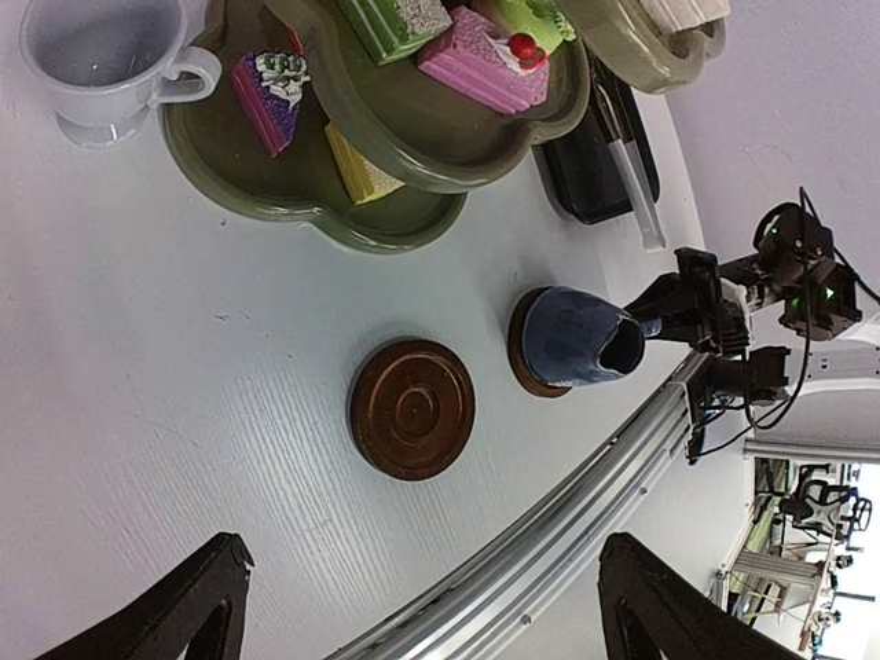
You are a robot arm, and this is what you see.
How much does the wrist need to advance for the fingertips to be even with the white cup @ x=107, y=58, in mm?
187 mm
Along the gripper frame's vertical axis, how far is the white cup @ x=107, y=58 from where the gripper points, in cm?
up by 14.2 cm
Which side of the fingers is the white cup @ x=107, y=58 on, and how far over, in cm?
left by 18.8 cm
